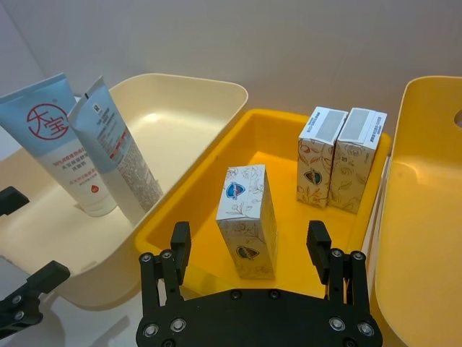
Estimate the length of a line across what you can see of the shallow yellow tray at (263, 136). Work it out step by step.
True size ≈ 18.1 cm
Edge pixels: (176, 187), (364, 231)
Size in pixels = √((364 - 176)² + (231 - 187)²) = 193 px
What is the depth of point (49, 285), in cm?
18.1
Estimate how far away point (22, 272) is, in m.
0.34
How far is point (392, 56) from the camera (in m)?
0.32
